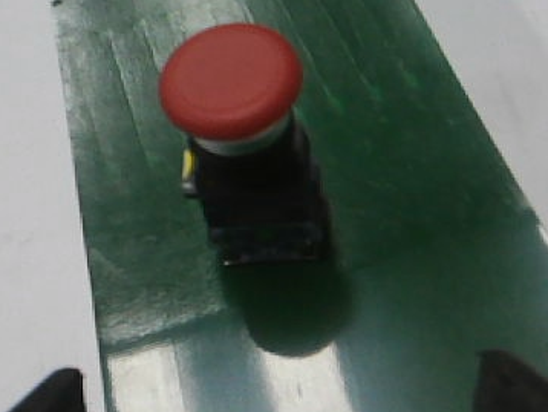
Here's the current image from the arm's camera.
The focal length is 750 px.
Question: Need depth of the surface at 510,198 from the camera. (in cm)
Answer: 24.7 cm

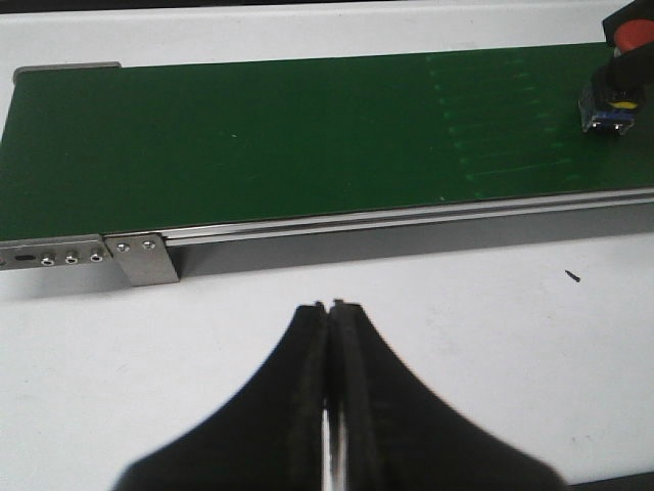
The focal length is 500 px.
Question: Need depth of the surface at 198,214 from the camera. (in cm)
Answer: 32.3 cm

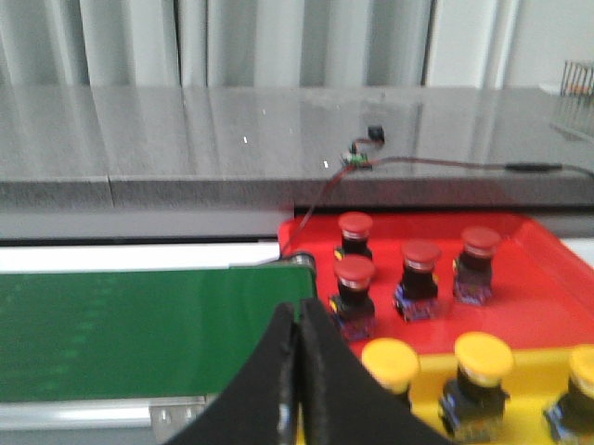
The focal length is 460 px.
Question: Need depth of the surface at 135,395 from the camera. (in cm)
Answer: 28.4 cm

